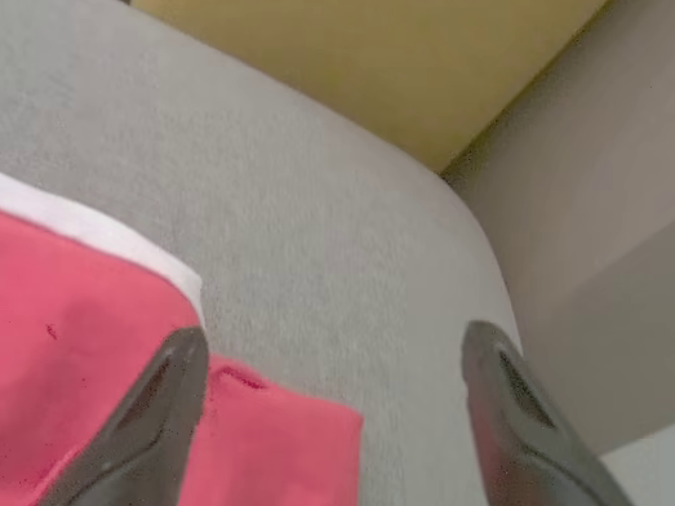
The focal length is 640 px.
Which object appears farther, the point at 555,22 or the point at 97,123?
the point at 555,22

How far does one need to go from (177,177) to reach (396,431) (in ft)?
0.54

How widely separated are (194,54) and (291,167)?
0.10m

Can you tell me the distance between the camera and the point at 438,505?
28.7 centimetres

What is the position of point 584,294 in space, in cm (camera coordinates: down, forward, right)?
(2.9, 43.1, 16.6)

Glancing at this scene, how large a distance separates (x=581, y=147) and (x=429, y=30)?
0.456 ft

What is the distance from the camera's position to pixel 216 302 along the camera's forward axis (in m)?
0.28

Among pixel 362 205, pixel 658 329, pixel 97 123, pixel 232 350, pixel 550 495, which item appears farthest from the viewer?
pixel 658 329

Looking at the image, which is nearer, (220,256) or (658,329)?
(220,256)

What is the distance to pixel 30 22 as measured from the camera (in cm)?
33.2

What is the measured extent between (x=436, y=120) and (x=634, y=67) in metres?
0.15

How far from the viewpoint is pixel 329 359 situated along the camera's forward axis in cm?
30.0

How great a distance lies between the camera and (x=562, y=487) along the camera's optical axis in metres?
0.07

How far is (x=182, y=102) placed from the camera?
1.184 ft

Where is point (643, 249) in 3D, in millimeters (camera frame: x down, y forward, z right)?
(-2, 401, 191)

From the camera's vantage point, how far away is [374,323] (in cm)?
33.7

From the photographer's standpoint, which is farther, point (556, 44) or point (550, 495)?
point (556, 44)

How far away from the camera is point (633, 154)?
0.42 meters

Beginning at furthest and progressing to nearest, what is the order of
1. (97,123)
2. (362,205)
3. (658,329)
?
(658,329) → (362,205) → (97,123)

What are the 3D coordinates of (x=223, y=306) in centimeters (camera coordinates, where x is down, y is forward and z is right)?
(2.4, 28.3, -5.1)

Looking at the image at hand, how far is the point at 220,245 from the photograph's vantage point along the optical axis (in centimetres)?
30.5

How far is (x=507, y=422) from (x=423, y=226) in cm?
34.8

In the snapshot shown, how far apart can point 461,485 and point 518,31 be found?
0.33 m
